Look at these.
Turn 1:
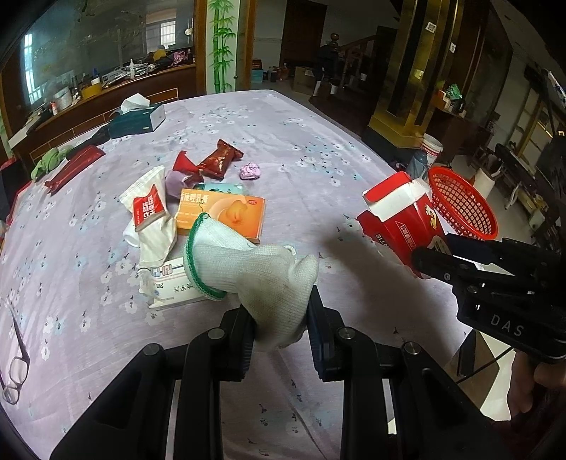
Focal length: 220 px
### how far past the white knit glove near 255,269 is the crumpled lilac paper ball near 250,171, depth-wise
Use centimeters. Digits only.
20.4

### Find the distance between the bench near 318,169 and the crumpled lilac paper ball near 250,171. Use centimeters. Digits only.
12.0

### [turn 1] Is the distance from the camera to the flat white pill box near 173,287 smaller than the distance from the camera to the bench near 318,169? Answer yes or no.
Yes

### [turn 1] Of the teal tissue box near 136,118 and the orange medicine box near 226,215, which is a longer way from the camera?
teal tissue box

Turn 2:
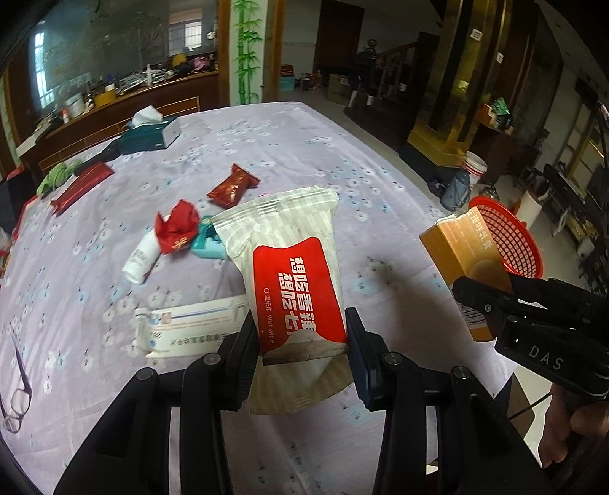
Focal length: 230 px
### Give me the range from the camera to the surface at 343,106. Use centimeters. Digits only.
307.7

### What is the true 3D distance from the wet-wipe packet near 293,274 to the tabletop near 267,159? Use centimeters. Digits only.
35.0

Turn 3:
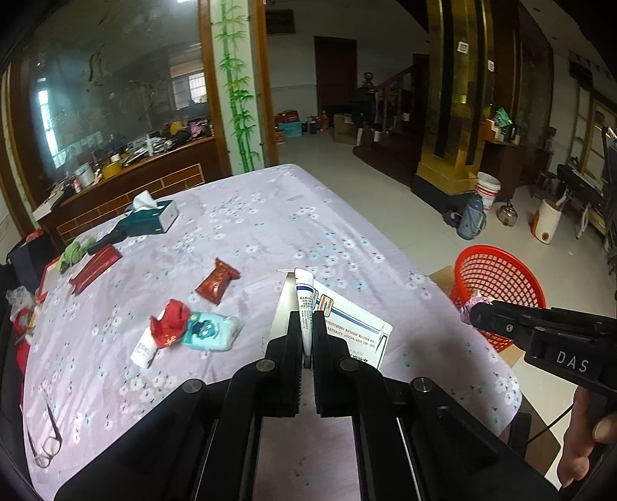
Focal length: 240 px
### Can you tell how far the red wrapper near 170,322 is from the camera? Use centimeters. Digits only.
28.8

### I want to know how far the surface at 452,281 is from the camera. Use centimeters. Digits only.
51.7

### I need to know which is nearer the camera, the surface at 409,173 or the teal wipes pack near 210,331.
teal wipes pack near 210,331

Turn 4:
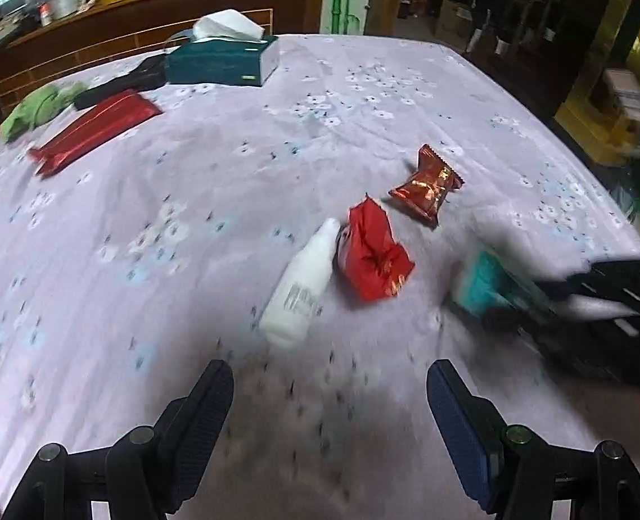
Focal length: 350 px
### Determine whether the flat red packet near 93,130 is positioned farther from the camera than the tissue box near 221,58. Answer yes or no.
No

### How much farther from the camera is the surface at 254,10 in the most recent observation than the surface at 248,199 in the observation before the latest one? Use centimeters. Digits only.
19.4

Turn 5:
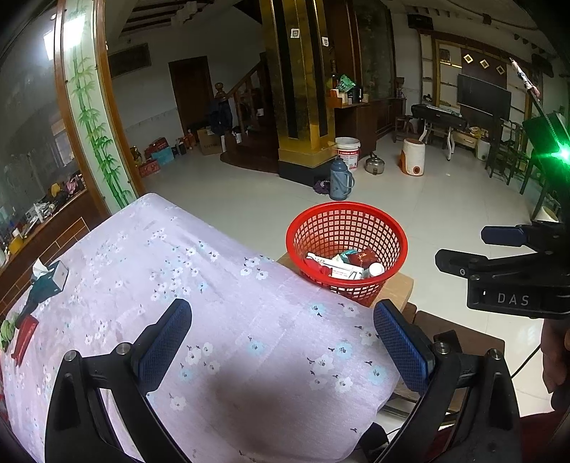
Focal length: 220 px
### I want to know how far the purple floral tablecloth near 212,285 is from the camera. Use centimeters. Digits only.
34.0

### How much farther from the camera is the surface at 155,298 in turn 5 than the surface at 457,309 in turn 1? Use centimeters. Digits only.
12.8

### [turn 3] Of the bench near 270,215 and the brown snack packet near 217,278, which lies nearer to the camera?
brown snack packet

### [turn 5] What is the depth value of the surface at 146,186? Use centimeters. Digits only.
295.3

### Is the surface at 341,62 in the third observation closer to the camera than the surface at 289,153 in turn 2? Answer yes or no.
No

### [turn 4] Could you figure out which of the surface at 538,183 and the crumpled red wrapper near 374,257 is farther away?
surface at 538,183

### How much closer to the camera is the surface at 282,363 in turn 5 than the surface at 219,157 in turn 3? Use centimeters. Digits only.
81.8

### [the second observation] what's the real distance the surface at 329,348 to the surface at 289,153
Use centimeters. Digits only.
40.8

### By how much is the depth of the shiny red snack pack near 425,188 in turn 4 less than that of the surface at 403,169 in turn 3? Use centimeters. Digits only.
207.5

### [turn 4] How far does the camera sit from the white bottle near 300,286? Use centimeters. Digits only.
20.9

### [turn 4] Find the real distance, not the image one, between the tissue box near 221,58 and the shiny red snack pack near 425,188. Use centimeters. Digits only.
32.5

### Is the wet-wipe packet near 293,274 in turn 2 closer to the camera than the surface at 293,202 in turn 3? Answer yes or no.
Yes

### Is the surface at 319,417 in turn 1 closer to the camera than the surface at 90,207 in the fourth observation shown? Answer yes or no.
Yes

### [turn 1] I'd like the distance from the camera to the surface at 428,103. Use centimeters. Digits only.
145.4

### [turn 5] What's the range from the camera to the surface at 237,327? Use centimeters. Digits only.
27.5

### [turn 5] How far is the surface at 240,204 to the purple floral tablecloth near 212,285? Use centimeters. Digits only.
177.8

